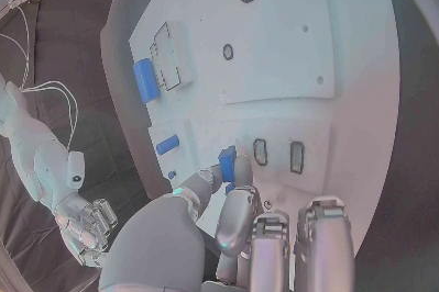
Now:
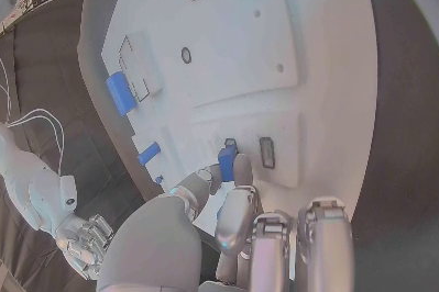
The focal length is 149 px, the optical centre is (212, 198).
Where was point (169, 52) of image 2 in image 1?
[209, 46]
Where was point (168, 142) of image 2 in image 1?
[189, 136]
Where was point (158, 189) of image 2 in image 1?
[167, 186]
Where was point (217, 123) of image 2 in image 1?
[249, 122]
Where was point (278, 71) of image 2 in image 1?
[318, 83]
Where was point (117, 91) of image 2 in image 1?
[143, 77]
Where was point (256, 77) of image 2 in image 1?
[296, 84]
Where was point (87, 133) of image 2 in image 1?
[98, 120]
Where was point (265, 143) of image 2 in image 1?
[296, 147]
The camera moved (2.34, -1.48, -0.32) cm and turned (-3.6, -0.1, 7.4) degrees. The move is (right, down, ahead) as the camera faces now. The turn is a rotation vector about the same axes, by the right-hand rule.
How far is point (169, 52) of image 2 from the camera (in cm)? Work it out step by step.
Same point in image 1: (209, 46)
Lens distortion: too large to triangulate
Depth: about 12.0 cm
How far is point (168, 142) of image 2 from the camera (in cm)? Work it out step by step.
Same point in image 1: (189, 136)
Lens distortion: too large to triangulate
Depth: about 21.7 cm
